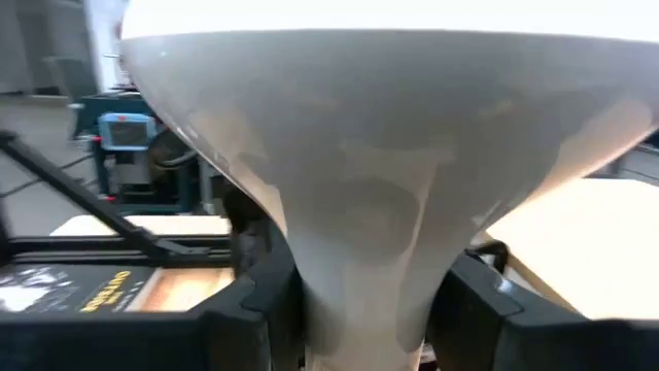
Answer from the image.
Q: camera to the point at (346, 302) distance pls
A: About 7.2 cm from the camera.
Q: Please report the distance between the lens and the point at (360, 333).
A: 7.7 cm or so.
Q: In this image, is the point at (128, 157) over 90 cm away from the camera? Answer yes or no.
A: Yes.
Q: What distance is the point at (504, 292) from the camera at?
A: Roughly 6.6 cm from the viewpoint.
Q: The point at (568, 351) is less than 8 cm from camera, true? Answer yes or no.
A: Yes.
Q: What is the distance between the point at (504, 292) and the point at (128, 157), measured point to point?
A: That's roughly 254.4 cm.
